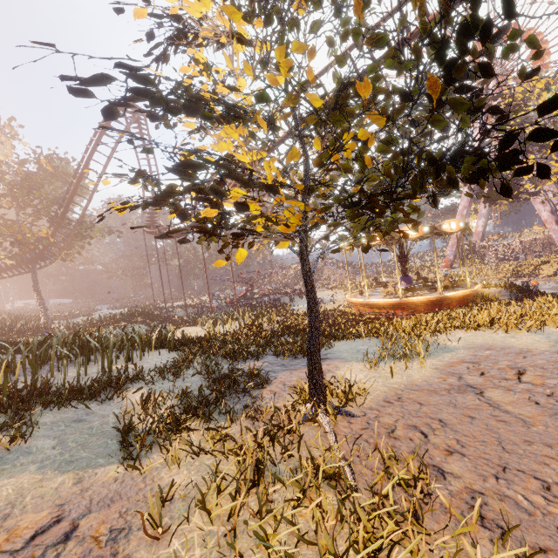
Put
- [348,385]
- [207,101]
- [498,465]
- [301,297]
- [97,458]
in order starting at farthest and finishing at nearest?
1. [301,297]
2. [348,385]
3. [97,458]
4. [498,465]
5. [207,101]

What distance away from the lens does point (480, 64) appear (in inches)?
86.4

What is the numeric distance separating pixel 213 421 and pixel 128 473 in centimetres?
152

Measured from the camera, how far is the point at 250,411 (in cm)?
446

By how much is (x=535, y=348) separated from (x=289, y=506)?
6.75 meters

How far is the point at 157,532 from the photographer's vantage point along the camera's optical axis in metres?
2.50

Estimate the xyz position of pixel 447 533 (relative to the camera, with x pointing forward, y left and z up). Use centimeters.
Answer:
(244, -147, -222)

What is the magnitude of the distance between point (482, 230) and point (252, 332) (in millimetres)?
50979

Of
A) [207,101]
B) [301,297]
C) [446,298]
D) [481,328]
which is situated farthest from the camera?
[301,297]

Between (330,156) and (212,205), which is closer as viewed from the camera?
(330,156)

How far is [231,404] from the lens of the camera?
5305mm

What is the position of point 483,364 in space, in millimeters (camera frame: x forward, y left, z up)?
(5820, -4265, -1792)

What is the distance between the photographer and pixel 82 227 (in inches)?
1155

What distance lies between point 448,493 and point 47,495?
4.17 metres

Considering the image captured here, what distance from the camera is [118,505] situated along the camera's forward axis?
9.23 feet

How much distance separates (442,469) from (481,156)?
11.2 feet

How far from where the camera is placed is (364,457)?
3543 mm

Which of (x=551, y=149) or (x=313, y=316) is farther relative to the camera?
(x=313, y=316)

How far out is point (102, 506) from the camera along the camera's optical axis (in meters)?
2.79

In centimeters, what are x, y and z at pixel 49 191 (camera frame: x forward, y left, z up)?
(3366, 2771, 1057)

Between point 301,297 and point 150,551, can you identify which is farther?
point 301,297

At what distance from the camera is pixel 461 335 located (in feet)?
26.0

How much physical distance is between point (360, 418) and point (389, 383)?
4.82 feet
